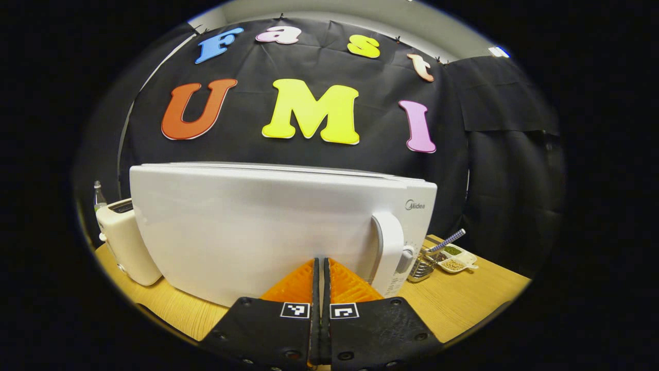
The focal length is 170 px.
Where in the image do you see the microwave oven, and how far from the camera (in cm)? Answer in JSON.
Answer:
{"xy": [267, 226], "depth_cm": 12.5}

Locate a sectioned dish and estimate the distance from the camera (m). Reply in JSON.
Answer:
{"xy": [455, 260], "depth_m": 0.297}

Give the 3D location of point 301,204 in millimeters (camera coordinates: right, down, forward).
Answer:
(-21, 15, 128)

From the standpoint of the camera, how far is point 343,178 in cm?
13.5

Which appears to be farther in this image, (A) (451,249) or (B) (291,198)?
(A) (451,249)

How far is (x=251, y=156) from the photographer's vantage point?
474 millimetres

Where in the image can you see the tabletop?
[463, 299]

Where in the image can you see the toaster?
(121,239)

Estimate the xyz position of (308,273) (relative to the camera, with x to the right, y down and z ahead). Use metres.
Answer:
(-0.015, 0.076, 0.112)

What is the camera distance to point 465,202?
0.618m

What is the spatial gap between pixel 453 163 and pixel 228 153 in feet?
2.986

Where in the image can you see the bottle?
(97,189)

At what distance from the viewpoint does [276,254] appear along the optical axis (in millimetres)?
131

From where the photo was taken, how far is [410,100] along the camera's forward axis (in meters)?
0.566

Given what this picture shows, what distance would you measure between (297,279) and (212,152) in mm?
518

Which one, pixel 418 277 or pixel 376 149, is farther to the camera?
pixel 376 149

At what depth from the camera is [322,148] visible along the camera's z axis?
522mm

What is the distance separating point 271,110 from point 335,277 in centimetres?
56.0

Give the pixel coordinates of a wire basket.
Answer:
(422,265)

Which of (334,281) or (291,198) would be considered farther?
(291,198)

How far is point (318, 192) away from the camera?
0.130 metres

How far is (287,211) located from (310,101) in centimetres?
52.8

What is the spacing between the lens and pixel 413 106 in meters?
0.567
